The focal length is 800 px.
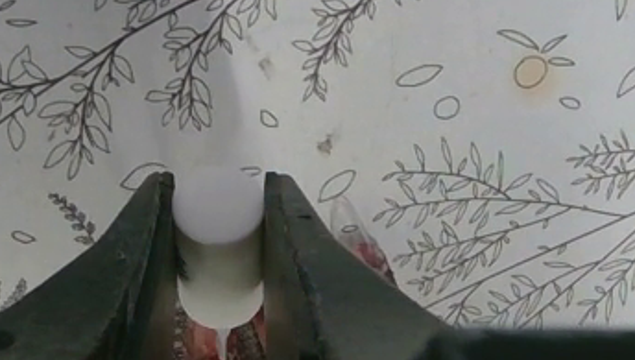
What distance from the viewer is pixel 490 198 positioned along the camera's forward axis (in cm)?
20.5

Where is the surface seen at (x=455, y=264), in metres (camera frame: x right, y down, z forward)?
(0.034, 0.021, 0.209)

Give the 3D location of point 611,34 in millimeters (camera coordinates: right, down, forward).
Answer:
(70, -36, 199)

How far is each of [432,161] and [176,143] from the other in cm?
6.2

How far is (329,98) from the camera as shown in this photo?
0.596 feet

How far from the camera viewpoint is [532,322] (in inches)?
8.78

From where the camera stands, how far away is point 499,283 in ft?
0.707

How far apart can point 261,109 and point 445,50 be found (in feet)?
0.148

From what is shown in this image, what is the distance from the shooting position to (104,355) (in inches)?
2.64

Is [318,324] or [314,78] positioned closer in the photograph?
[318,324]

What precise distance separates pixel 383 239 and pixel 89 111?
7.8 cm

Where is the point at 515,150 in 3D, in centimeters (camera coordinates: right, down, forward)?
(4.8, -0.8, 20.2)

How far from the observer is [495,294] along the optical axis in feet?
0.709

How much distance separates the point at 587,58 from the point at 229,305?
113mm

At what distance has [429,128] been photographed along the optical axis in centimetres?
19.2

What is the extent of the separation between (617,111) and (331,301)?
0.144 m

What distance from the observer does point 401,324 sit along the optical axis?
0.267ft

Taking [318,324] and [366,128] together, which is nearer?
[318,324]

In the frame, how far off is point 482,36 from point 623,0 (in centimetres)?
3.7

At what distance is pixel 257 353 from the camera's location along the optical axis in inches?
7.08

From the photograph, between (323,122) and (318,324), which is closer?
(318,324)
